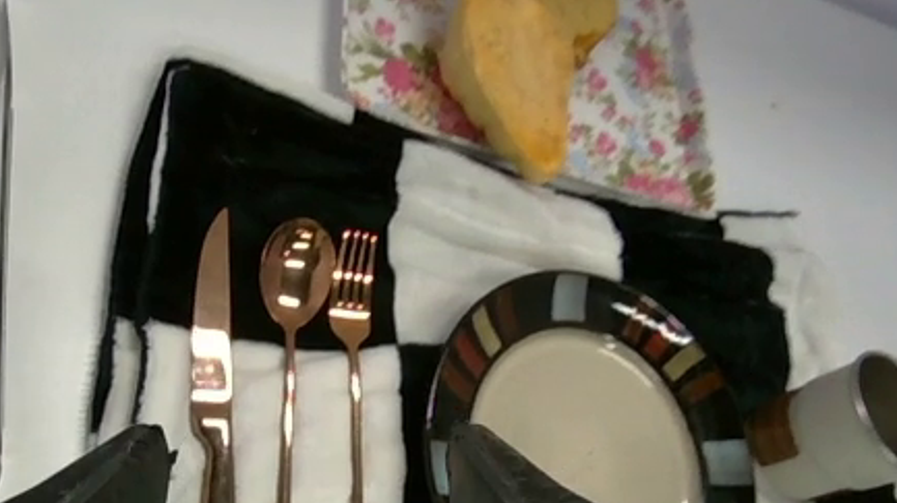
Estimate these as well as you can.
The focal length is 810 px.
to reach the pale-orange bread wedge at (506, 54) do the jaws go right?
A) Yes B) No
A) Yes
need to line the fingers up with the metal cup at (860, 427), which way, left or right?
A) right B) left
A) right
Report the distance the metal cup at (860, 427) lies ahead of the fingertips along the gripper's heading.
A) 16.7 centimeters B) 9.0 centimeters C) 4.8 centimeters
A) 16.7 centimeters
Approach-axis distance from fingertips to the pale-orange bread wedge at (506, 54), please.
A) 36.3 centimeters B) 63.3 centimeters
A) 36.3 centimeters
